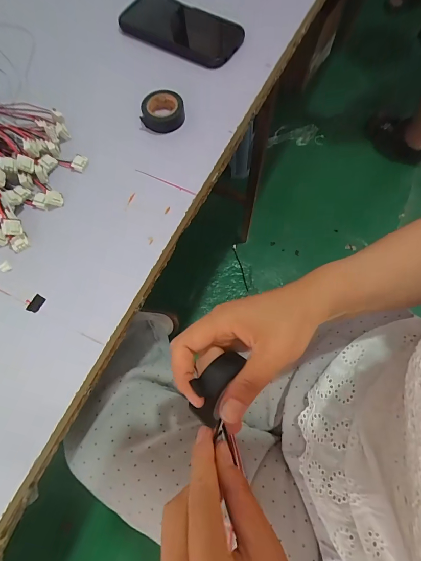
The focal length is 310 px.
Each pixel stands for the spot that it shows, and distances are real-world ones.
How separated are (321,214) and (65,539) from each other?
1706mm

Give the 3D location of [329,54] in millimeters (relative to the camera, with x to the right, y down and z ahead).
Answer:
(699, -1327, 1842)

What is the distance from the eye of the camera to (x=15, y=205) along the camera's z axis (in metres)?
0.341

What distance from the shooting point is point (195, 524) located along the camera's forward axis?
0.176m

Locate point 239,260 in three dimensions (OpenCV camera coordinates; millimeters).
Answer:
(116, -80, 1240)

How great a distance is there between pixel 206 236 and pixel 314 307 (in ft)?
3.411

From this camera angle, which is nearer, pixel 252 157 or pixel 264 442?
pixel 264 442

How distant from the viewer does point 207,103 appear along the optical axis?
51.3cm

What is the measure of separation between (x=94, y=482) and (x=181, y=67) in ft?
1.858

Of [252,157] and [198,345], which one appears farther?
[252,157]

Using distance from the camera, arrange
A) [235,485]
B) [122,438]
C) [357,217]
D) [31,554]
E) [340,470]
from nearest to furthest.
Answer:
1. [235,485]
2. [340,470]
3. [122,438]
4. [31,554]
5. [357,217]

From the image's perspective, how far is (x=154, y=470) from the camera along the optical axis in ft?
1.200

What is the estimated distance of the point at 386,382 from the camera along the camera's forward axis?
1.136 feet

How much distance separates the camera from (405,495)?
0.266 metres

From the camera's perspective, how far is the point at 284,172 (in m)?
1.535

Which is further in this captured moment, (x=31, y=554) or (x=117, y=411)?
(x=31, y=554)

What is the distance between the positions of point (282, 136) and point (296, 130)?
0.306 feet

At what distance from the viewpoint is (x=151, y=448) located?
37.4 cm

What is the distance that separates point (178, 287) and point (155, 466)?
934mm

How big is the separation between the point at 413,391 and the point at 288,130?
160.8 centimetres

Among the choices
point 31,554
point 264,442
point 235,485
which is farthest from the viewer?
point 31,554

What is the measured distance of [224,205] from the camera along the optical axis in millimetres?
1212

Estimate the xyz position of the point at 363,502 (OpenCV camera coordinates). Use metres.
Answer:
(0.142, 0.206, 0.291)
